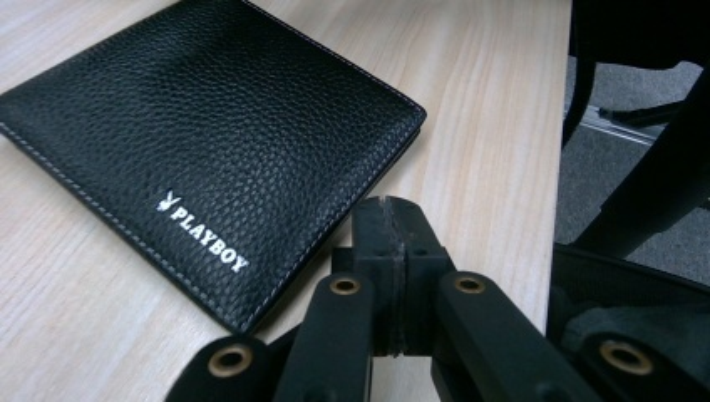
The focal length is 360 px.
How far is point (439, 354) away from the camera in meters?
0.07

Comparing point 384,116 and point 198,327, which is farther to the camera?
point 384,116

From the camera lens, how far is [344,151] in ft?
0.41

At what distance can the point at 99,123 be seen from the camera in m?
0.12

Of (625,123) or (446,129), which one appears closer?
(446,129)

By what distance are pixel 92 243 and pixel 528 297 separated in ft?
0.47

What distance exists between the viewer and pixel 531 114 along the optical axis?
0.549 ft

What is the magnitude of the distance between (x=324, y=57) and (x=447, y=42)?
0.08m

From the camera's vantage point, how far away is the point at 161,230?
0.10 metres

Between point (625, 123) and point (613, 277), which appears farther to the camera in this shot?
point (625, 123)

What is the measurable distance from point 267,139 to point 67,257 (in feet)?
0.23

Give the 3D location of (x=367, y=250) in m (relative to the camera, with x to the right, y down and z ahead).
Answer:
(0.003, 0.010, 0.077)

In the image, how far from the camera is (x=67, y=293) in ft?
0.35

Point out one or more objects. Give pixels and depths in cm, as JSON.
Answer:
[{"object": "wallet", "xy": [208, 143], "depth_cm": 12.2}]

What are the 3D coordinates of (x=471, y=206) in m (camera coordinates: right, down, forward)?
(0.044, 0.002, 0.137)

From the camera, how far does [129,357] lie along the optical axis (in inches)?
3.90

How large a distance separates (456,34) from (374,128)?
0.327 ft

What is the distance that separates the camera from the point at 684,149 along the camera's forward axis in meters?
0.27
